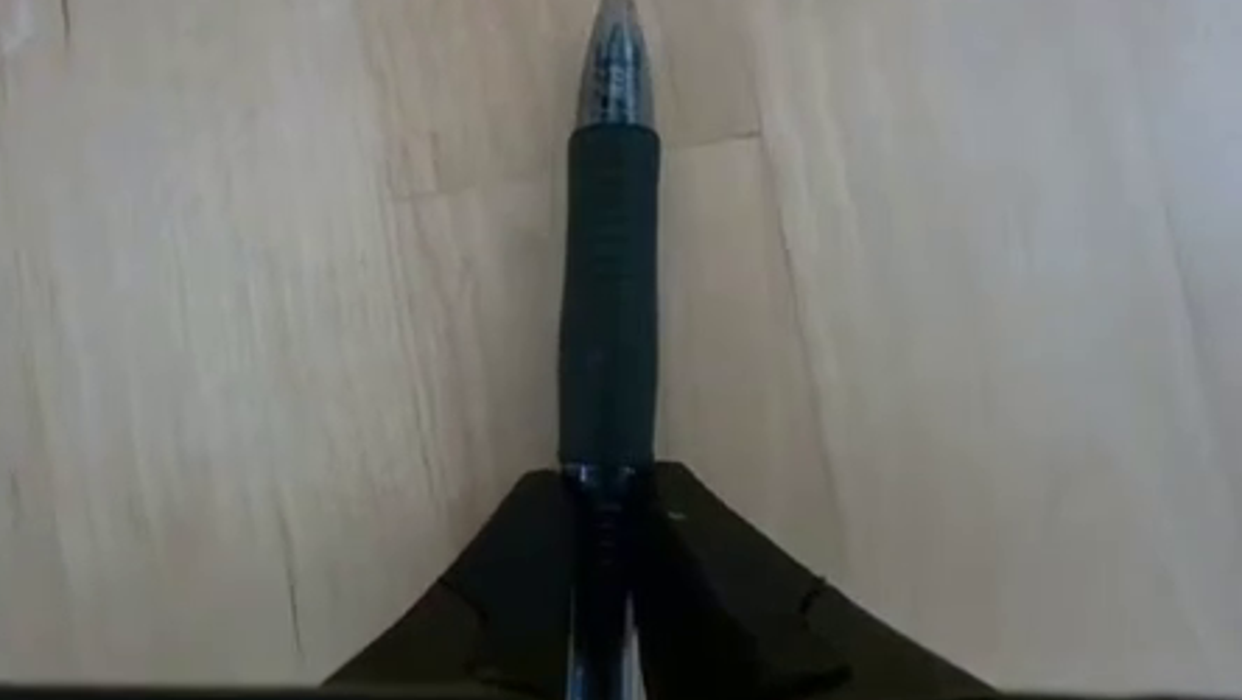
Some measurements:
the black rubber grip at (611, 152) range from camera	9 cm.
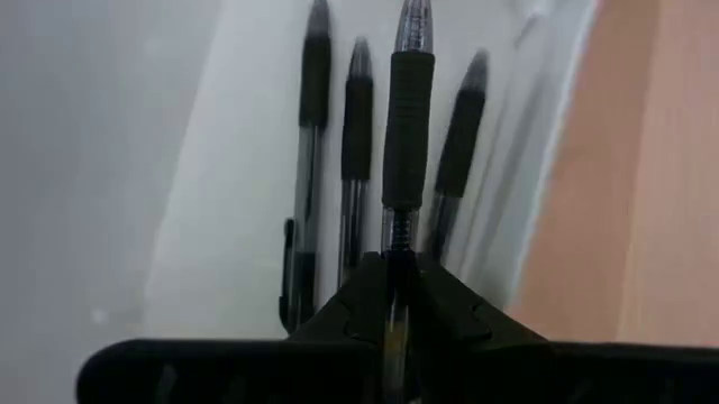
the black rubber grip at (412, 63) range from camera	9 cm.
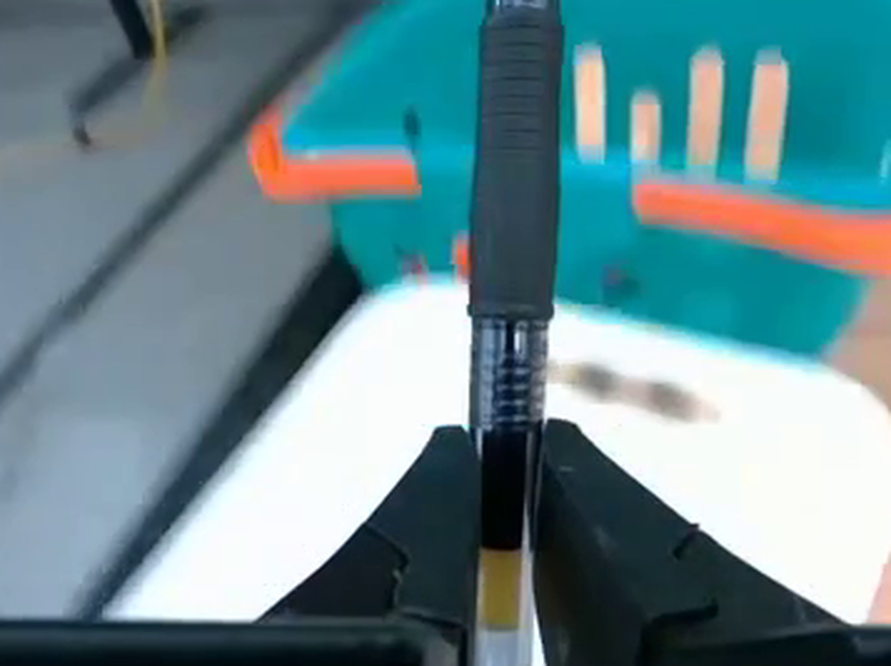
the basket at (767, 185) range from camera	21 cm.
